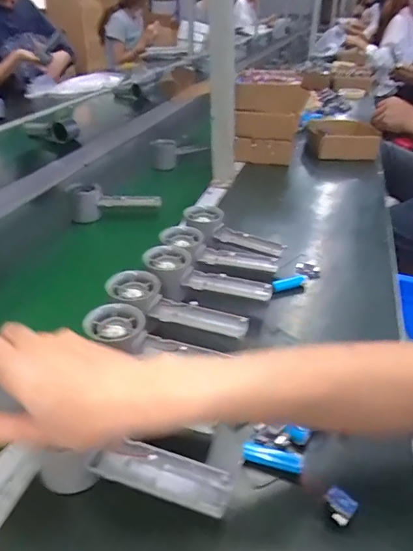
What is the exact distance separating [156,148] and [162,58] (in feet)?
6.221

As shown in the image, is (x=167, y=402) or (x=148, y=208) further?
(x=148, y=208)

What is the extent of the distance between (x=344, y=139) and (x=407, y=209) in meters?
0.354

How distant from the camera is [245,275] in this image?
54.7 cm

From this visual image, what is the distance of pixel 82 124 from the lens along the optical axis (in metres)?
1.645

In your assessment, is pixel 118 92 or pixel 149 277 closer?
pixel 149 277

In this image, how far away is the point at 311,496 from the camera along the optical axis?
0.341m

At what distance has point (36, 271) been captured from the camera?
83.8 cm

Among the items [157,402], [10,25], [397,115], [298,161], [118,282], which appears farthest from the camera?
[10,25]

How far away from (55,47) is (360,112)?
119.5 cm

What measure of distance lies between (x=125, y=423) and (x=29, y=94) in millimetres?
1710

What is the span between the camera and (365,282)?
22.85 inches

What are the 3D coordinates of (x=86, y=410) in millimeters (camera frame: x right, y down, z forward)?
(-71, 81, 257)

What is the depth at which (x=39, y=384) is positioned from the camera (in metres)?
0.262

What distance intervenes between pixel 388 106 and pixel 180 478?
1041 mm

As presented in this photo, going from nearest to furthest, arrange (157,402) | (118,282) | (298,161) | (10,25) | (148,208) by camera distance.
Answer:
(157,402) → (118,282) → (148,208) → (298,161) → (10,25)

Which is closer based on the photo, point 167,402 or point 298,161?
point 167,402

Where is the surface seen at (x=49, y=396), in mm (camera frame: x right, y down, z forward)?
(-95, 73, 259)

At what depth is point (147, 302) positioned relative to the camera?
485mm

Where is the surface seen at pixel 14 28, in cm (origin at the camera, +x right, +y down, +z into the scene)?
(-69.2, -88.8, 154.6)

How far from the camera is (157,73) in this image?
1.744 m

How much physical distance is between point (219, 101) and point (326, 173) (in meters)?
0.324

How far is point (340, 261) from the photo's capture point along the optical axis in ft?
1.970
